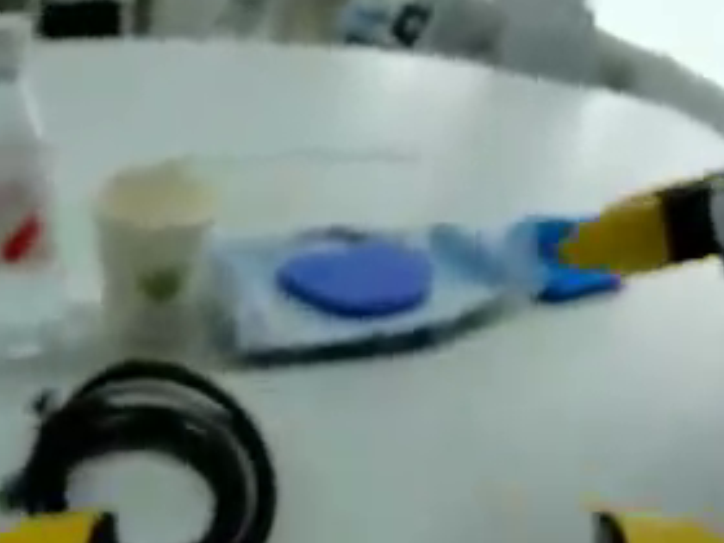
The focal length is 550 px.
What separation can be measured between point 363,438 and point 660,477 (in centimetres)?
18.1

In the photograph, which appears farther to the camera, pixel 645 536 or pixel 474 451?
pixel 474 451

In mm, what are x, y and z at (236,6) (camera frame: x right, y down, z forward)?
(-675, -1452, 2704)

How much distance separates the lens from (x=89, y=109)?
57.4cm

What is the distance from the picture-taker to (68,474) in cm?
20.4

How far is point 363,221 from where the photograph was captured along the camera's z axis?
46.1 cm

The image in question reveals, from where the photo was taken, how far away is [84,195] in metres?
0.41

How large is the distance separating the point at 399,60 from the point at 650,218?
1052mm

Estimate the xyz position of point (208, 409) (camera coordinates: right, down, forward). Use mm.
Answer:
(-72, 64, 244)

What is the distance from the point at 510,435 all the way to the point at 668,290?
0.30 m

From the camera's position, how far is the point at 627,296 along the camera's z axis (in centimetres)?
45.3

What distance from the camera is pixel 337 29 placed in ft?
9.36

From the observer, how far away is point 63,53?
0.79 meters

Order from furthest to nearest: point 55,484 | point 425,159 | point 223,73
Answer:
1. point 223,73
2. point 425,159
3. point 55,484

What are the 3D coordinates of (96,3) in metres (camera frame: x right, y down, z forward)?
(-1.228, -1.266, 2.142)

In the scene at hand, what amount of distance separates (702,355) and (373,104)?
1.855 feet

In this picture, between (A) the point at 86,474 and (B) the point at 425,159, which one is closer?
(A) the point at 86,474

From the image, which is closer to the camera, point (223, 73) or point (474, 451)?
point (474, 451)

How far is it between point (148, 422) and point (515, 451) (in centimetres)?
18.8

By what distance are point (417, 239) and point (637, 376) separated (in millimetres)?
199

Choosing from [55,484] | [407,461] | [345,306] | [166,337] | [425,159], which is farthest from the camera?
[425,159]

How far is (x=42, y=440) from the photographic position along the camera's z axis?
0.646ft

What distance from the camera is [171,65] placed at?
30.86 inches
